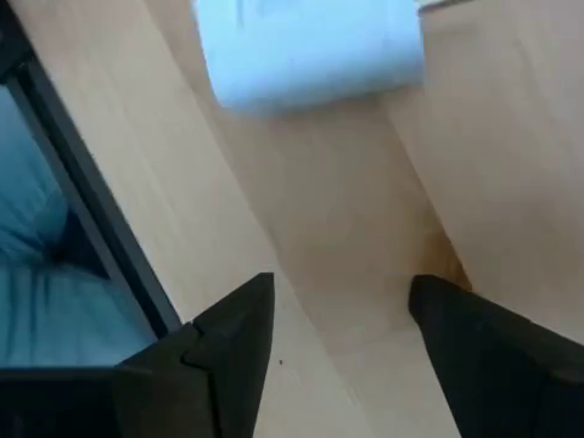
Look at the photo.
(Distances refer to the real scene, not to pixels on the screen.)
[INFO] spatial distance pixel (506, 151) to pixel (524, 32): 2.1 centimeters
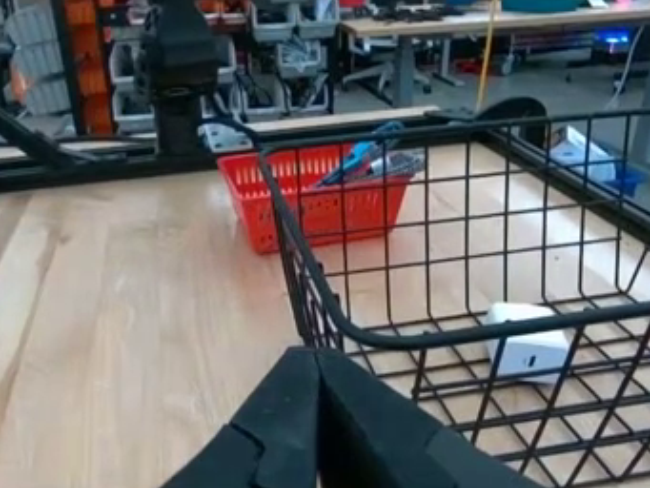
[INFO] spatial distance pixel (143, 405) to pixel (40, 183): 42.5 centimeters
